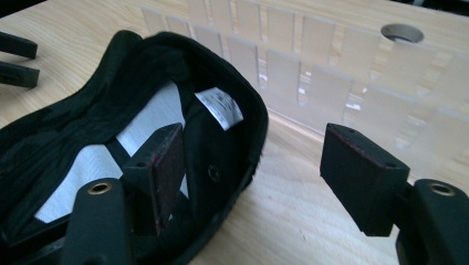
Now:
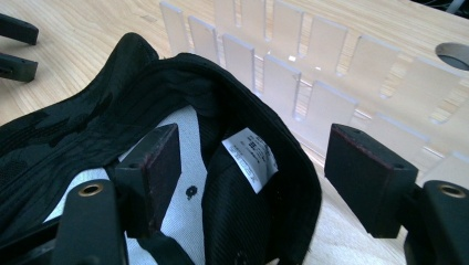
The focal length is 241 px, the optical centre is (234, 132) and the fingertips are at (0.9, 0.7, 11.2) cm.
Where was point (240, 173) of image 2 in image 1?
[210, 115]
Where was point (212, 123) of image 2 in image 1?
[188, 86]
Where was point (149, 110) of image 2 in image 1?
[139, 90]
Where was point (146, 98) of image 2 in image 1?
[136, 79]
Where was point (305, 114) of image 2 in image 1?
[267, 82]
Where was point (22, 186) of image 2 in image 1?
[37, 161]
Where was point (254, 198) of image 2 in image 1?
[224, 132]
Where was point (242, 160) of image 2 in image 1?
[212, 107]
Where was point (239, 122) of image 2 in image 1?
[209, 83]
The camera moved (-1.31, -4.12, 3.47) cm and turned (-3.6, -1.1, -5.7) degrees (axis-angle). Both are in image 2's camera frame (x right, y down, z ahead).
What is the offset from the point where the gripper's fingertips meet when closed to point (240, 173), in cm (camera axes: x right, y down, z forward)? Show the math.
Match in image 1: (210, 115)
Lens distortion: small
Corrected for the turn = (210, 115) rotated by (3.6, 1.1, 5.7) degrees = (217, 98)
Shift in y = 98 - 173 = -75 px
Pixels from centre = 98 - 132 = -34 px
Depth = (focal length * move down - pixels from centre * move ahead) / shift = (241 * (-4.12) - (-34) * 3.47) / (-75) = (-992.92 - (-117.98)) / (-75) = -874.94 / (-75) = 11.7 cm
Right of the camera = (x - centre x) * depth / focal length = (240 - 234) * 11.7 / 241 = 0.3 cm
Down from the camera = (y - centre y) * depth / focal length = (173 - 132) * 11.7 / 241 = 2.0 cm
From the fingertips = (right, down, depth) - fingertips = (0.3, 2.0, 11.7) - (0.9, 0.7, 11.2) = (-0.6, 1.3, 0.5) cm
Between the fingers? maybe
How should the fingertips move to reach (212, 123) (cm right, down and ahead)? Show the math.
Match in image 1: (188, 86)
Lens distortion: small
Corrected for the turn = (188, 86) rotated by (3.6, 1.1, 5.7) degrees = (198, 66)
Shift in y = 66 - 123 = -57 px
Pixels from centre = 66 - 132 = -66 px
Depth = (focal length * move down - pixels from centre * move ahead) / shift = (241 * (-4.12) - (-66) * 3.47) / (-57) = (-992.92 - (-229.02)) / (-57) = -763.9 / (-57) = 13.4 cm
Right of the camera = (x - centre x) * depth / focal length = (212 - 234) * 13.4 / 241 = -1.2 cm
Down from the camera = (y - centre y) * depth / focal length = (123 - 132) * 13.4 / 241 = -0.5 cm
From the fingertips = (right, down, depth) - fingertips = (-1.2, -0.5, 13.4) - (0.9, 0.7, 11.2) = (-2.1, -1.2, 2.2) cm
Between the fingers? no
